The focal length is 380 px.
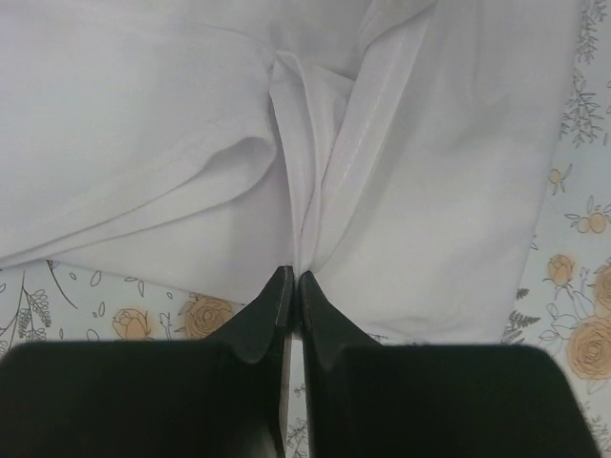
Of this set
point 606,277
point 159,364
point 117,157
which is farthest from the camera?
point 606,277

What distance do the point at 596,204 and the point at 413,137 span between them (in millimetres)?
134

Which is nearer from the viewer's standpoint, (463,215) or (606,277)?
(463,215)

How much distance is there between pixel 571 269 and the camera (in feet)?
0.754

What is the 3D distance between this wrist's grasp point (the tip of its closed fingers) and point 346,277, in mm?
55

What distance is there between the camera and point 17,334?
18.5cm

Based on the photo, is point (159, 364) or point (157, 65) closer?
point (159, 364)

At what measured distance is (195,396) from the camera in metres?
0.031

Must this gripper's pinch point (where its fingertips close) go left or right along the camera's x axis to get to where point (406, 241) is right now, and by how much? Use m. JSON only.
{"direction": "right", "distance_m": 0.059}

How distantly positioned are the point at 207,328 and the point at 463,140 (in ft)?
0.558

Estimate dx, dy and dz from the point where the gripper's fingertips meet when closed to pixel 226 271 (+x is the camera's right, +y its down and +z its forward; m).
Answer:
(-0.036, 0.003, 0.050)

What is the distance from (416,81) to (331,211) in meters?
0.082

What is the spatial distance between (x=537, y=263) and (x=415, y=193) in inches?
3.79

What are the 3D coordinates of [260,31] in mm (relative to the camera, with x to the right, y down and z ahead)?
(-19, -103, 190)

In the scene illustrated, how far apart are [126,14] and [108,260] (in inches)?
4.92

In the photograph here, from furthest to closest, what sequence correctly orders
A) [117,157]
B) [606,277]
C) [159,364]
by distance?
1. [606,277]
2. [117,157]
3. [159,364]

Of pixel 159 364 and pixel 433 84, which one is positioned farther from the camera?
pixel 433 84

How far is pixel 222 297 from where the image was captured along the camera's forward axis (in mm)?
199

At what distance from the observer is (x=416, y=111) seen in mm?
196

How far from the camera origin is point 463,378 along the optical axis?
32 millimetres

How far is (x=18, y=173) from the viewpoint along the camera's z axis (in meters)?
0.183

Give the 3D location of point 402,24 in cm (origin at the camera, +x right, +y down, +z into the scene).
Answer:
(5.5, -10.9, 19.4)

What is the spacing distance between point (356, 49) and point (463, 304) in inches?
5.86

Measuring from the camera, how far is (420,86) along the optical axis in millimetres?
195

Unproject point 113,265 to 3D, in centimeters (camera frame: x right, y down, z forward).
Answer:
(-9.5, 1.7, 19.1)

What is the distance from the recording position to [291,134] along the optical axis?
18.2 centimetres

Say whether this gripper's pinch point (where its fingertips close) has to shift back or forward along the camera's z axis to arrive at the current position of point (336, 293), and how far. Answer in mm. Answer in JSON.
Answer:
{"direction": "forward", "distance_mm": 49}
